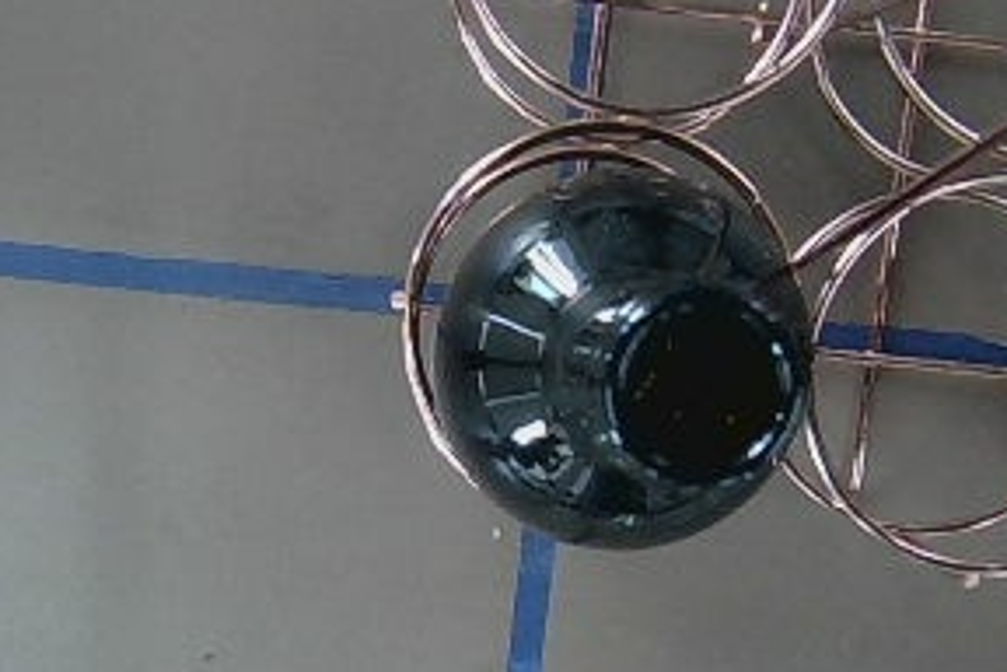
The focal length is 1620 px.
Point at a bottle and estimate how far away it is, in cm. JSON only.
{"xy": [624, 327], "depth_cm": 20.9}
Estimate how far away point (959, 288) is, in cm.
45.5
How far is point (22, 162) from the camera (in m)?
0.453
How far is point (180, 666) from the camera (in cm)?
47.7
